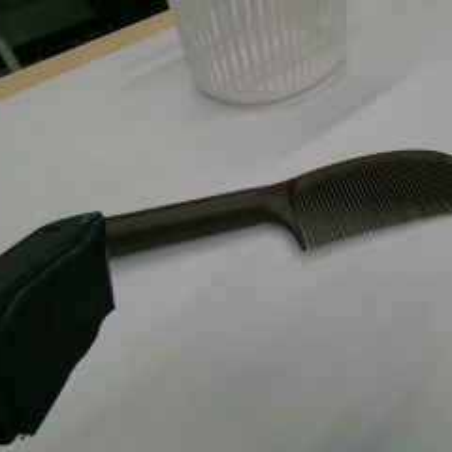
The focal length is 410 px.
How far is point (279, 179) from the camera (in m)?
0.240
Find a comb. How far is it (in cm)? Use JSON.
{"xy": [379, 191], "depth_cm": 22.0}
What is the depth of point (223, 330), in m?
0.178
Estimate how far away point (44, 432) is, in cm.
15.6
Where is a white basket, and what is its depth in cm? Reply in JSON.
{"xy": [262, 46], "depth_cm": 25.9}
